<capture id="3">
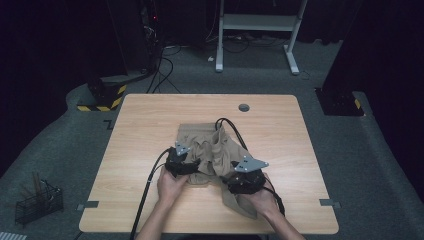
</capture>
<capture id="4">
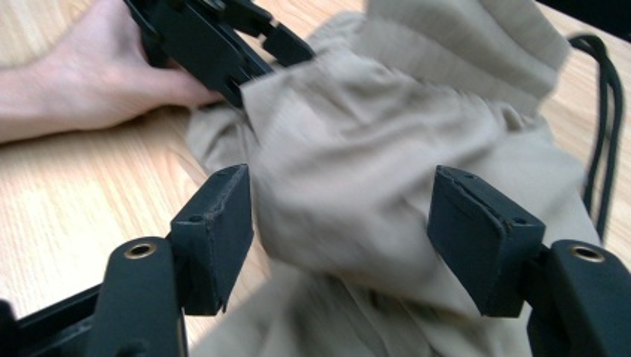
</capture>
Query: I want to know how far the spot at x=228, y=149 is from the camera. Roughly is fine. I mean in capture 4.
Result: about 211 millimeters
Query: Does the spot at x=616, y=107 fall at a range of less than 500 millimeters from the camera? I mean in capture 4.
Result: yes
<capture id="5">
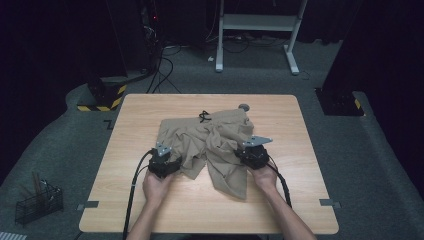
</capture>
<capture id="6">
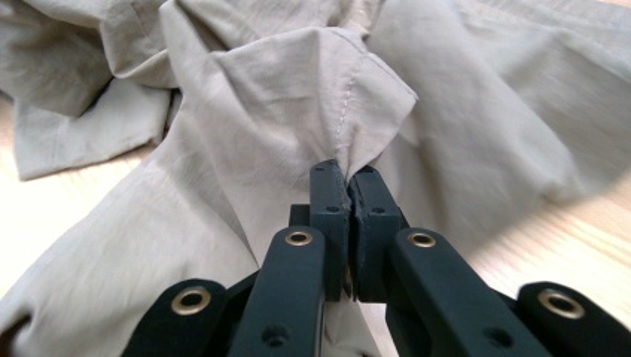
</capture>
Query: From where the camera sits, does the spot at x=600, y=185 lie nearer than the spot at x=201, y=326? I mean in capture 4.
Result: no
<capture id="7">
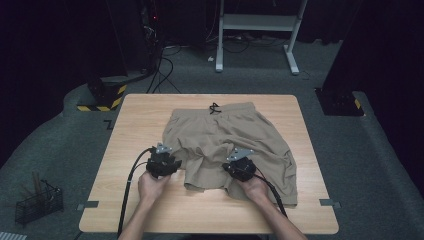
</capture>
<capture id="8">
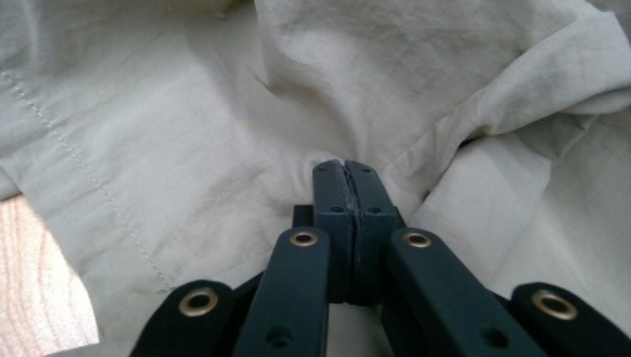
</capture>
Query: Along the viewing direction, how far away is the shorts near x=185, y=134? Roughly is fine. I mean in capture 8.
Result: about 155 millimeters
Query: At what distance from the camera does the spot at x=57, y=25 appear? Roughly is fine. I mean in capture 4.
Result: about 289 millimeters
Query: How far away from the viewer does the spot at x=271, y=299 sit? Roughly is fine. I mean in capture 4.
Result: about 166 millimeters
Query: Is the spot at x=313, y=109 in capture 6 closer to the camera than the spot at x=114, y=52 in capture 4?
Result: yes
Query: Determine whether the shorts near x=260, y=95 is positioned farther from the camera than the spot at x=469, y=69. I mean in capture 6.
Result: no
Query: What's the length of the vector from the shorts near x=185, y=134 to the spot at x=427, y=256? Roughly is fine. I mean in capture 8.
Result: about 128 millimeters
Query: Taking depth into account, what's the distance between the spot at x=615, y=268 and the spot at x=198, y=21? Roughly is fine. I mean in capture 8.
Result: about 225 millimeters
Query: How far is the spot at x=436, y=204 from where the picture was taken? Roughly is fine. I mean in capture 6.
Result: about 146 millimeters
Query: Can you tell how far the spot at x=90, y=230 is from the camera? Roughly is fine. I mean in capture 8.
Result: about 127 millimeters
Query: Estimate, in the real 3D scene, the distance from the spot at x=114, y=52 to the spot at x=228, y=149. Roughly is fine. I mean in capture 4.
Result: about 88 millimeters
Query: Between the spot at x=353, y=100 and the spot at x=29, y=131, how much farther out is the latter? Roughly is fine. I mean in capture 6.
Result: about 81 millimeters
